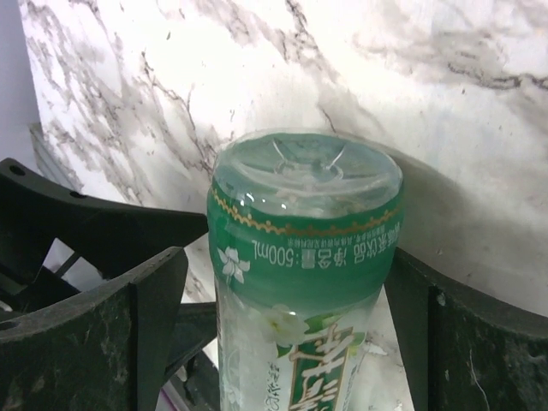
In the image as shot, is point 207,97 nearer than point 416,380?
No

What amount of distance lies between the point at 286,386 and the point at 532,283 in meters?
0.088

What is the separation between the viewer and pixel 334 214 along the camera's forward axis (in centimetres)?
10.0

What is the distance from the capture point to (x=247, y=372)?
5.24 inches

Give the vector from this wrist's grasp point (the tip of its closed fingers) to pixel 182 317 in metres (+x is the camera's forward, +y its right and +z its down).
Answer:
(0.014, -0.043, 0.029)

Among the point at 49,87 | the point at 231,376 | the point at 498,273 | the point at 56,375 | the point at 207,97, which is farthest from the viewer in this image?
the point at 49,87

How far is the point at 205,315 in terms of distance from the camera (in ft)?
0.542

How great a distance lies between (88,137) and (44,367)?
343mm

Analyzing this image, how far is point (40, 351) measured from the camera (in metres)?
0.069

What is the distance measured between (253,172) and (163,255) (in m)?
0.047

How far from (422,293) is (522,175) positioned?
46mm

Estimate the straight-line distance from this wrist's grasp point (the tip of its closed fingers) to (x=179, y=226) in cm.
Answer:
10.9

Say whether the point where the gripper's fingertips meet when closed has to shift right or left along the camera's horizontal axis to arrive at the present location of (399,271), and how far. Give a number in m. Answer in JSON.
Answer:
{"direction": "right", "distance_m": 0.039}

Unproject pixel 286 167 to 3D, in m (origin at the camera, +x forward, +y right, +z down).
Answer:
(0.117, 0.004, -0.012)

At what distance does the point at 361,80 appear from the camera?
0.439 feet

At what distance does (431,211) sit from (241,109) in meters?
0.106

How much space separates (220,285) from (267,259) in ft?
0.092

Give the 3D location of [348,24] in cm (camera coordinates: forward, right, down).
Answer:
(13.1, 2.6, -6.5)

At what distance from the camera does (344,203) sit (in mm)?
103

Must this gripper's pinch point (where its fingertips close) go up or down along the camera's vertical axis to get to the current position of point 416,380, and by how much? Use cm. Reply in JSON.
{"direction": "down", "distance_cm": 3.3}

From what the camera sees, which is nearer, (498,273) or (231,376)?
(498,273)

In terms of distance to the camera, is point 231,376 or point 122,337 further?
point 231,376

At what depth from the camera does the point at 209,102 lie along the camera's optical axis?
206 millimetres

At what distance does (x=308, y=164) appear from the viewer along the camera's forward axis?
11.9 cm

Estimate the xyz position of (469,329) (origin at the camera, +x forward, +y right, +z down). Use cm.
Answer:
(7.3, 4.0, 2.5)

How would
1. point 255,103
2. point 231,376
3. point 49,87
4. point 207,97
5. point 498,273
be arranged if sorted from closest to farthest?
point 498,273
point 231,376
point 255,103
point 207,97
point 49,87

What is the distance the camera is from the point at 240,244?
0.107m
